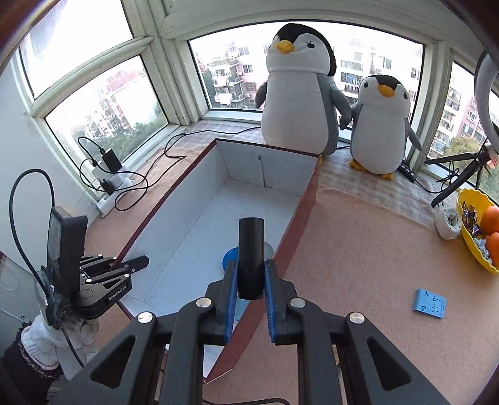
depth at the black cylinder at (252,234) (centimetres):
12
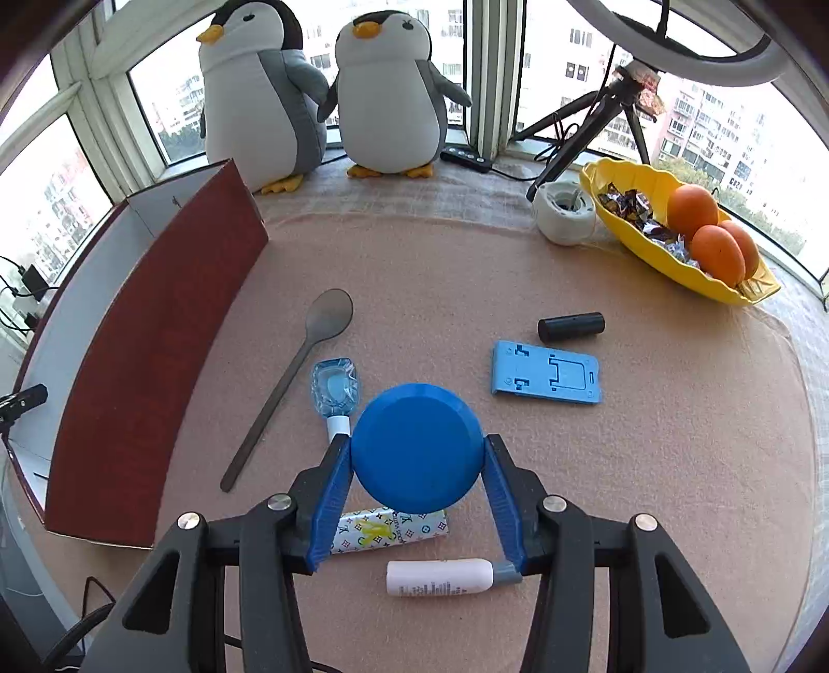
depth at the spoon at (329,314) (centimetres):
24
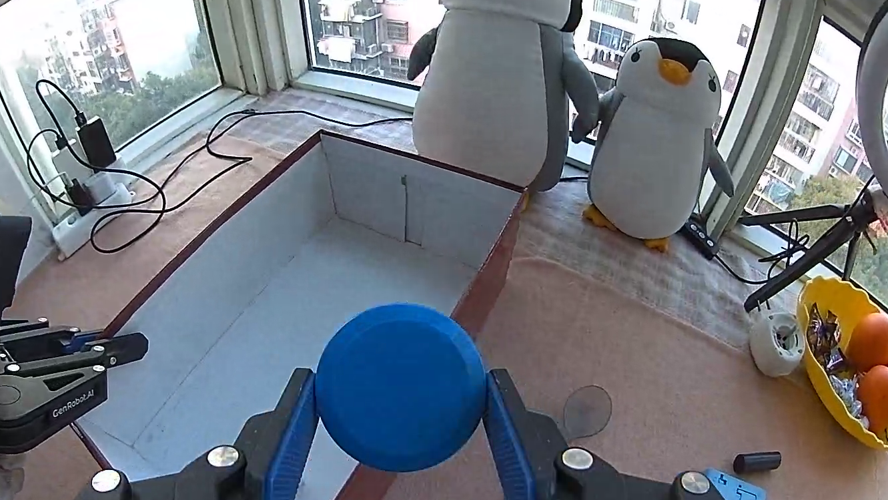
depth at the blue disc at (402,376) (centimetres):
11
